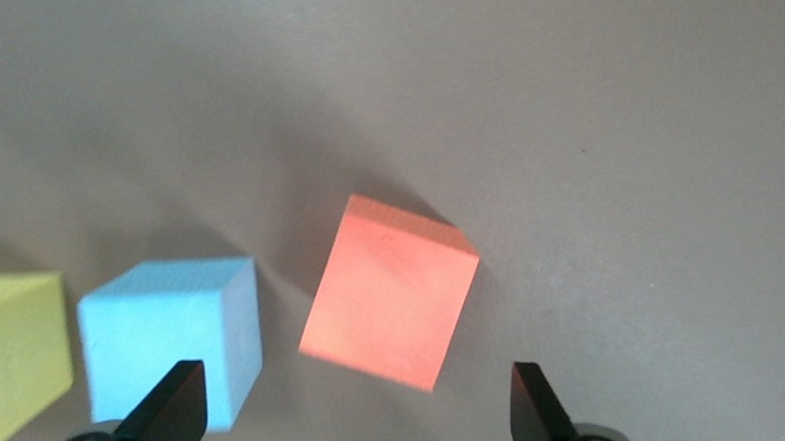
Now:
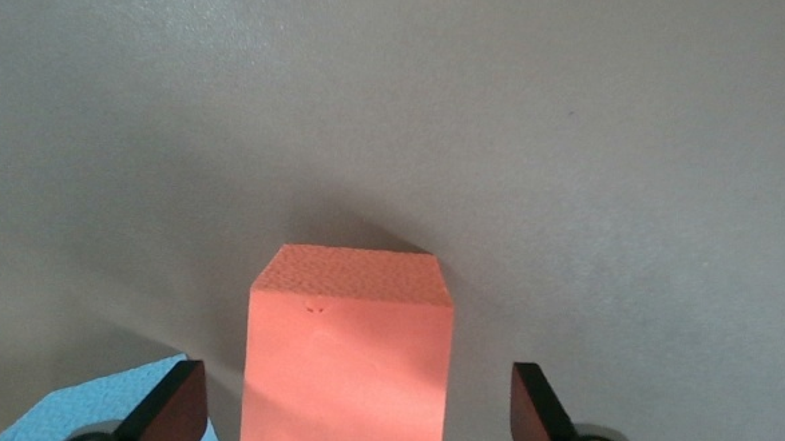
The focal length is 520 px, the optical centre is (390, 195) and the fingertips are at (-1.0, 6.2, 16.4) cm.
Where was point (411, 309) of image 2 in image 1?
[450, 253]
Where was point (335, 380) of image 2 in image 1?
[386, 290]
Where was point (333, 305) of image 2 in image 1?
[399, 238]
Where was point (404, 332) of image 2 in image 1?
[441, 267]
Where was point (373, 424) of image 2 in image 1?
[404, 327]
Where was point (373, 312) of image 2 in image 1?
[424, 249]
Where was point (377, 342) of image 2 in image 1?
[421, 270]
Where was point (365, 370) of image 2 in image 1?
[408, 288]
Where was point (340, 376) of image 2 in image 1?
[390, 287]
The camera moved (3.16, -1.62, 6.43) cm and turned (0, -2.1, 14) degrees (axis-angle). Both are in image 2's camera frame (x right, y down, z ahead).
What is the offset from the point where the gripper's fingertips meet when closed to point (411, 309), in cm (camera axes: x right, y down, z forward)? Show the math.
In image 1: (450, 253)
Lens distortion: small
With the camera's turn undone = (450, 253) rotated by (0, 2.1, -14) degrees = (482, 235)
Disparity in y = 235 - 309 = -74 px
Pixels from centre = 235 - 195 = 40 px
Depth = (focal length × move down - pixels from centre × move ahead) / disparity = (520 × (-1.62) - 40 × 6.43) / (-74) = (-842.4 - 257.2) / (-74) = -1099.6 / (-74) = 14.9 cm
Right of the camera = (x - centre x) × depth / focal length = (411 - 390) × 14.9 / 520 = 0.6 cm
Down from the camera = (y - centre y) × depth / focal length = (309 - 195) × 14.9 / 520 = 3.3 cm
Offset = (right, down, depth) - fingertips = (0.6, 3.3, 14.9) - (-1.0, 6.2, 16.4) = (1.6, -2.9, -1.5) cm
Would the fingertips close on that exact spot? no
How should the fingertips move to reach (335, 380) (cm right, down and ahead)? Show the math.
In image 1: (386, 290)
Lens distortion: small
With the camera's turn undone = (386, 290) rotated by (0, 2.1, -14) degrees = (428, 286)
Disparity in y = 286 - 380 = -94 px
Pixels from centre = 286 - 195 = 91 px
Depth = (focal length × move down - pixels from centre × move ahead) / disparity = (520 × (-1.62) - 91 × 6.43) / (-94) = (-842.4 - 585.13) / (-94) = -1427.53 / (-94) = 15.2 cm
Right of the camera = (x - centre x) × depth / focal length = (335 - 390) × 15.2 / 520 = -1.6 cm
Down from the camera = (y - centre y) × depth / focal length = (380 - 195) × 15.2 / 520 = 5.4 cm
Offset = (right, down, depth) - fingertips = (-1.6, 5.4, 15.2) - (-1.0, 6.2, 16.4) = (-0.6, -0.8, -1.2) cm
Would the fingertips close on that exact spot? yes
